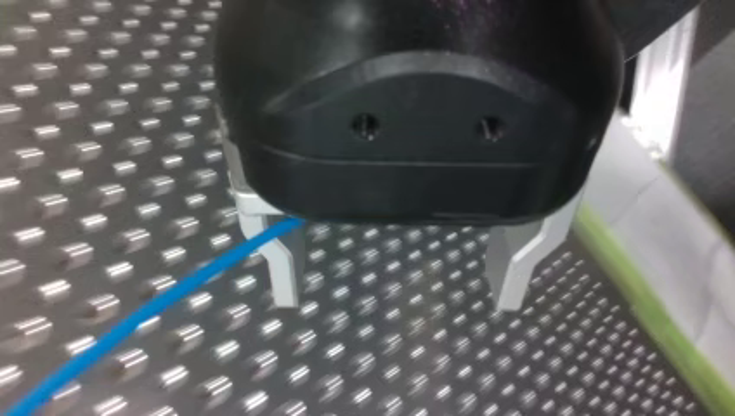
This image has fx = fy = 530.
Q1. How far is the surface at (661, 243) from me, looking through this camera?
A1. around 52.6 centimetres

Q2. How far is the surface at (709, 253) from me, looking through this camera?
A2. around 58.0 centimetres

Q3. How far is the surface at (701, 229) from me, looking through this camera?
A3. around 60.2 centimetres

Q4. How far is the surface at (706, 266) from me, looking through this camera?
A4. around 55.8 centimetres

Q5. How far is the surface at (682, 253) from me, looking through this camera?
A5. around 54.2 centimetres

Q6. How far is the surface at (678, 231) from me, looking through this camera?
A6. around 56.6 centimetres

